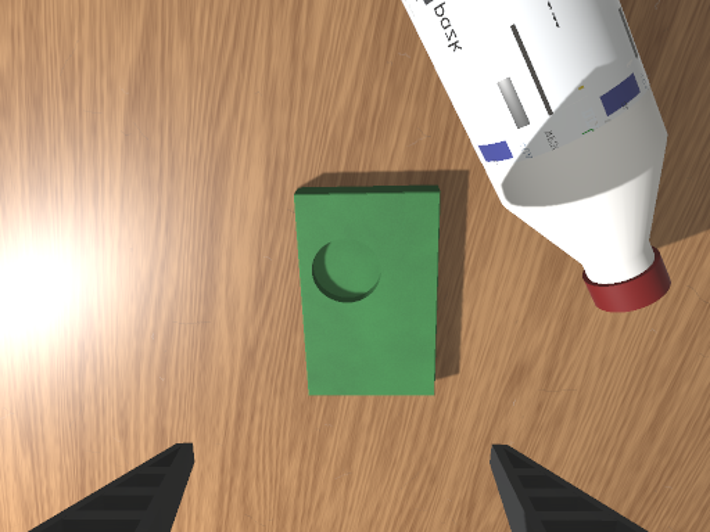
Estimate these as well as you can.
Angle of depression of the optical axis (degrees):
68°
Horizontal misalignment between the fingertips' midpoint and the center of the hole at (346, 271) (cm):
1 centimetre
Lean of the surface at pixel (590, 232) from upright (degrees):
56°
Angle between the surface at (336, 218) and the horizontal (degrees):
0°
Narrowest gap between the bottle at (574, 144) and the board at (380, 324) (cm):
2 centimetres
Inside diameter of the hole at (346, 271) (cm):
3 centimetres
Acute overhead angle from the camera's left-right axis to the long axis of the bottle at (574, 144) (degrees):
60°
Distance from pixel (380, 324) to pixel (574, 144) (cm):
12 centimetres
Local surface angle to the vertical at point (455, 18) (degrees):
48°
